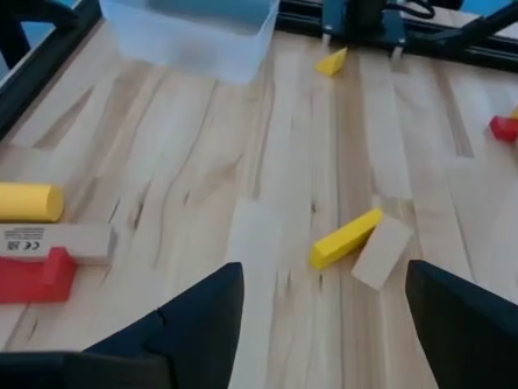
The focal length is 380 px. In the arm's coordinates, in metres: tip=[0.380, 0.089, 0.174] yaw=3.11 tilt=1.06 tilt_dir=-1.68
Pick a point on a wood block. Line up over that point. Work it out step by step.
Wood block: pixel (382, 252)
Going straight down, the gripper lands: below the image
Error right in the image ≈ 0.089 m
Error up in the image ≈ 0.124 m
Image right, in the arm's axes = (cos(yaw), sin(yaw)) = (cos(3.11), sin(3.11)) = (-1.000, 0.032)
Image up, in the arm's axes = (-sin(yaw), cos(yaw)) = (-0.032, -1.000)
Move = error right × image right + error up × image up = 0.089 × (-1.000, 0.032) + 0.124 × (-0.032, -1.000) = (-0.093, -0.121) m
New position = tip + move = (0.380, 0.089) + (-0.093, -0.121) = (0.287, -0.032) m
Length of the move = √((-0.093)² + (-0.121)²) = 0.153 m
Lined up to begin with (within 0.02 m)? 0.153 ≥ 0.02, so no
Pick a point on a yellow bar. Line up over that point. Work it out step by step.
Yellow bar: pixel (345, 237)
Going straight down, the gripper lands: below the image
Error right in the image ≈ 0.057 m
Error up in the image ≈ 0.133 m
Image right, in the arm's axes = (cos(yaw), sin(yaw)) = (cos(3.11), sin(3.11)) = (-1.000, 0.032)
Image up, in the arm's axes = (-sin(yaw), cos(yaw)) = (-0.032, -1.000)
Move = error right × image right + error up × image up = 0.057 × (-1.000, 0.032) + 0.133 × (-0.032, -1.000) = (-0.061, -0.131) m
New position = tip + move = (0.380, 0.089) + (-0.061, -0.131) = (0.319, -0.042) m
Length of the move = √((-0.061)² + (-0.131)²) = 0.145 m
Lined up to begin with (within 0.02 m)? 0.145 ≥ 0.02, so no
